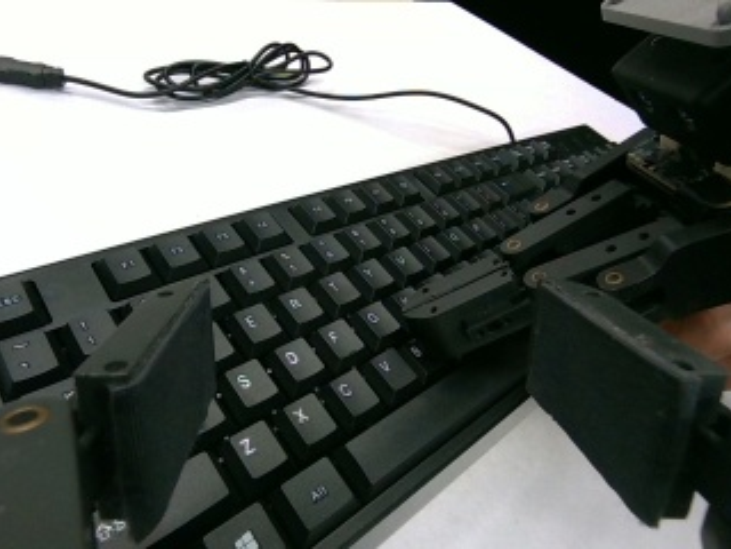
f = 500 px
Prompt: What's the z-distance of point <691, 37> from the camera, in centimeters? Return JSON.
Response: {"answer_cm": 13.2}

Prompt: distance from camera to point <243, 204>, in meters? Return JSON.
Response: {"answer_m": 0.245}

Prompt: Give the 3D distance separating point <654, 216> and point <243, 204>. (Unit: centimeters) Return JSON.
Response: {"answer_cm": 17.5}

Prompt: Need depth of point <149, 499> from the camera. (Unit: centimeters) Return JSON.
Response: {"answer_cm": 7.1}

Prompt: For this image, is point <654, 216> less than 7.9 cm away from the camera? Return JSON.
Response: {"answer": false}

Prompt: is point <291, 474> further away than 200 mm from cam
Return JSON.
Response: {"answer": false}

